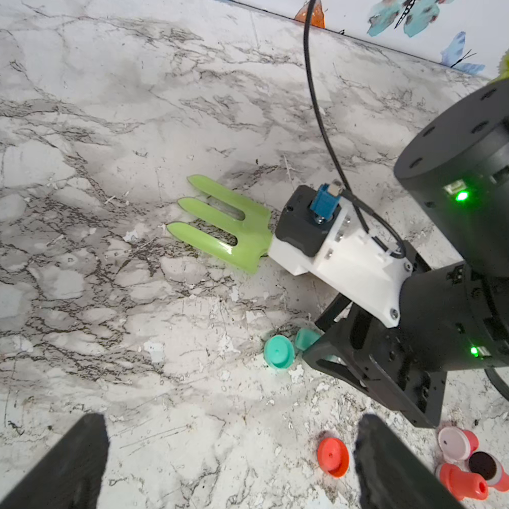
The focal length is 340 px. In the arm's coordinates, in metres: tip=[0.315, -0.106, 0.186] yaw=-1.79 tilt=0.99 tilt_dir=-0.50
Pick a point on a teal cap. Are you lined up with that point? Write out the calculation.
Teal cap: at (278, 351)
Going straight down, the gripper lands at: (132, 420)
Gap right in the picture: about 0.117 m
Gap up in the picture: about 0.049 m
Picture right, in the arm's axes = (cos(yaw), sin(yaw)) = (cos(-1.79), sin(-1.79)) = (-0.217, -0.976)
Picture up, in the arm's axes = (-sin(yaw), cos(yaw)) = (0.976, -0.217)
Move = gap right * picture right + gap up * picture up = 0.117 * (-0.217, -0.976) + 0.049 * (0.976, -0.217) = (0.022, -0.125) m
New position = tip + move = (0.315, -0.106) + (0.022, -0.125) = (0.337, -0.231) m
Distance to move = sqrt(0.022^2 + (-0.125)^2) = 0.127 m
Lined up (within 0.02 m)? 0.127 >= 0.02, so no
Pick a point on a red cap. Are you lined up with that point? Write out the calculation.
Red cap: at (332, 450)
Going straight down, the gripper lands at: (132, 420)
Gap right in the picture: about 0.165 m
Gap up in the picture: about -0.023 m
Picture right, in the arm's axes = (cos(yaw), sin(yaw)) = (cos(-1.79), sin(-1.79)) = (-0.217, -0.976)
Picture up, in the arm's axes = (-sin(yaw), cos(yaw)) = (0.976, -0.217)
Move = gap right * picture right + gap up * picture up = 0.165 * (-0.217, -0.976) + (-0.023) * (0.976, -0.217) = (-0.058, -0.156) m
New position = tip + move = (0.315, -0.106) + (-0.058, -0.156) = (0.257, -0.262) m
Distance to move = sqrt((-0.058)^2 + (-0.156)^2) = 0.166 m
Lined up (within 0.02 m)? 0.166 >= 0.02, so no
